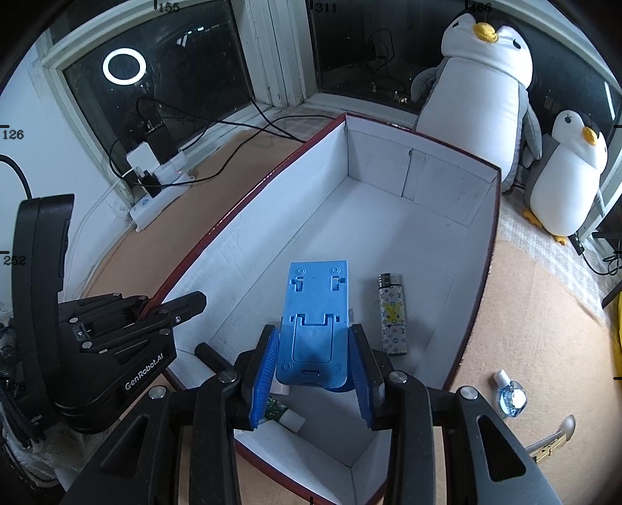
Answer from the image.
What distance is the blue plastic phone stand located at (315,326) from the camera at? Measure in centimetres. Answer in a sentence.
I'd estimate 12.3 centimeters.
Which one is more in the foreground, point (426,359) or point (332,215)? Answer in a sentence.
I'd say point (426,359).
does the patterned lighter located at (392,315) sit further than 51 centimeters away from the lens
No
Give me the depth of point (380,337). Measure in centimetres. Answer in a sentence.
I'd estimate 21.3 centimeters.
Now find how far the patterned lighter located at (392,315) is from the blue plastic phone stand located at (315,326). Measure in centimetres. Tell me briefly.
Roughly 11.6 centimeters in a straight line.
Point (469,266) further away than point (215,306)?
No
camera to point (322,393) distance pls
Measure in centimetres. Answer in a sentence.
Its depth is about 19.4 centimeters.
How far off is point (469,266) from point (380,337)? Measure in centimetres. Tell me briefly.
Around 10.6 centimeters, point to point.
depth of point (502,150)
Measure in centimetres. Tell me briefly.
Approximately 21.6 centimeters.
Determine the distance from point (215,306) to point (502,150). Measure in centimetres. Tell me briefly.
Estimated: 39.8 centimeters.
